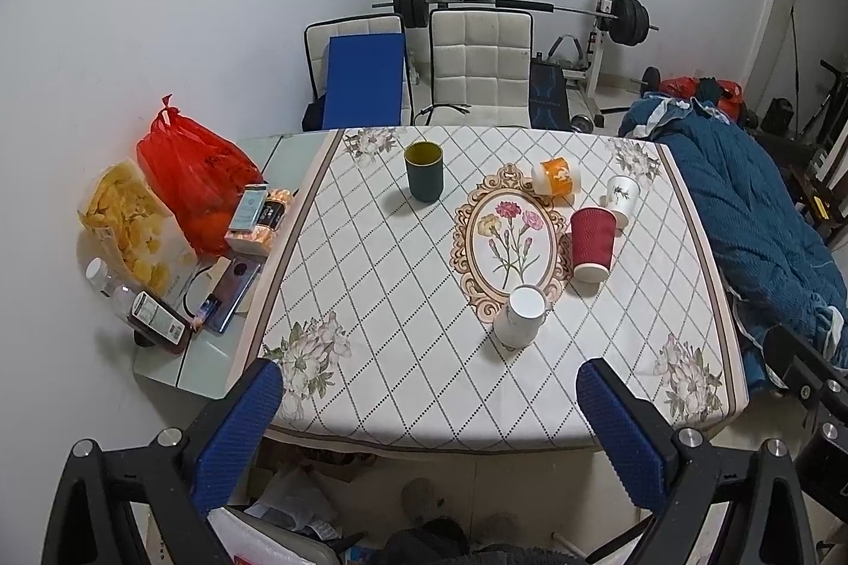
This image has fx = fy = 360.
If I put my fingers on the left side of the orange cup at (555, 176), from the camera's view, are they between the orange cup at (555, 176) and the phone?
Yes
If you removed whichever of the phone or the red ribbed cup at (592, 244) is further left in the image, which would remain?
The red ribbed cup
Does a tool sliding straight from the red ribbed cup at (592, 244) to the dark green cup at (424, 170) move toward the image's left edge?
Yes
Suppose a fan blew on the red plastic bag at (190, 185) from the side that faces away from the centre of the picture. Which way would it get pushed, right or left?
Right
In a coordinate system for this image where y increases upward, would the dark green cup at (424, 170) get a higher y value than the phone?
Yes
